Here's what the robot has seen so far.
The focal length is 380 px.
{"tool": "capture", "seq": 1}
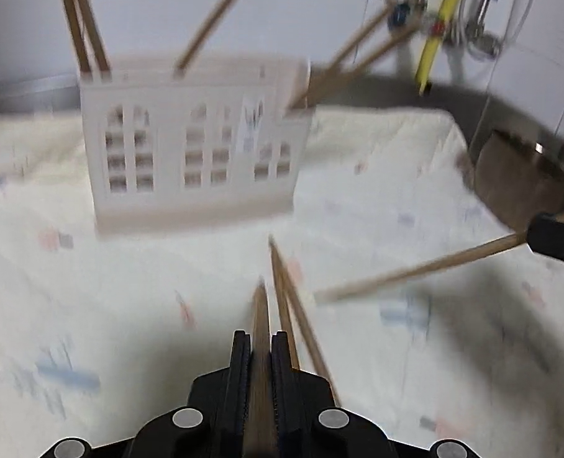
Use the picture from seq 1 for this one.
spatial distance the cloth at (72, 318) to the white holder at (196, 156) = 155 millimeters
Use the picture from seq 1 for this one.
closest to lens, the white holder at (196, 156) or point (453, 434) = Point (453, 434)
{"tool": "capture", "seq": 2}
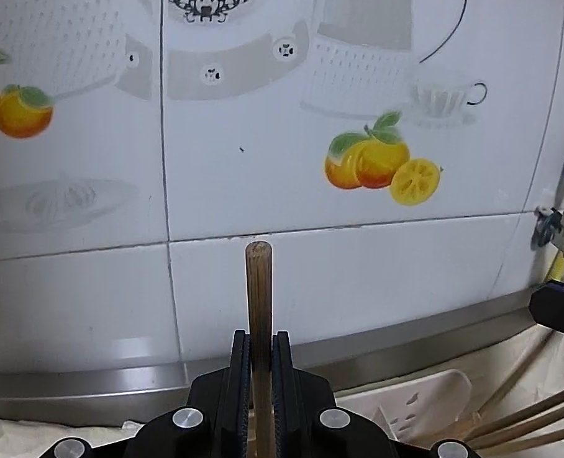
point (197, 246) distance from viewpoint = 239 millimeters
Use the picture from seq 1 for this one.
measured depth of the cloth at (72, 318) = 236 millimeters
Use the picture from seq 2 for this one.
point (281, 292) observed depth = 279 millimeters
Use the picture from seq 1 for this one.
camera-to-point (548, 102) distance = 508 millimeters
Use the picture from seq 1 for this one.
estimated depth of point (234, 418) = 79 millimeters
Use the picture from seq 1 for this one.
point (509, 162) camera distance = 411 millimeters
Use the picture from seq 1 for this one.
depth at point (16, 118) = 285 millimeters
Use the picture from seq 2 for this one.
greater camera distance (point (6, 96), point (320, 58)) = Point (320, 58)
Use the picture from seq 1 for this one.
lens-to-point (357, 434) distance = 71 millimeters
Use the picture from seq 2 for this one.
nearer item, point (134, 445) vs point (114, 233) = Point (134, 445)
